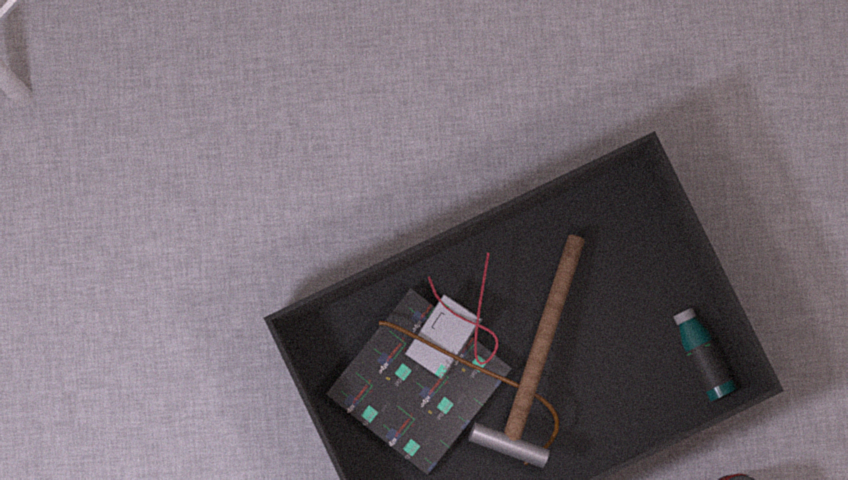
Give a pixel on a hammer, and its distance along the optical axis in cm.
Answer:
(534, 368), 334.7 cm

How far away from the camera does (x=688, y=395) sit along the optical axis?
3.431 meters

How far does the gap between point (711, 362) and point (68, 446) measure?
3.045ft

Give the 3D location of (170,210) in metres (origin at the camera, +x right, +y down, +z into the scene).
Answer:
(-0.368, -0.043, 3.465)

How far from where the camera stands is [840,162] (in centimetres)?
347.3

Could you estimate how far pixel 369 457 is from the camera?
11.224ft

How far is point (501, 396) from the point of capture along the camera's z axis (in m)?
3.431

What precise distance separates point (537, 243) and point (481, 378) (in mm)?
218

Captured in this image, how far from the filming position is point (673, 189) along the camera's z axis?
10.935 feet

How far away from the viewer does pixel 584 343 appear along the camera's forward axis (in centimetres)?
344.0

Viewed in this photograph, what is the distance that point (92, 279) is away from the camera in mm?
3453

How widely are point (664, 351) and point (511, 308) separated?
0.229m

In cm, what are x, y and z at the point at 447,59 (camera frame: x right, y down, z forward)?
(3.4, -26.4, 349.0)

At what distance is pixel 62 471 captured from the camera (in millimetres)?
3422

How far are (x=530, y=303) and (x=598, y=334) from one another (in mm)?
108
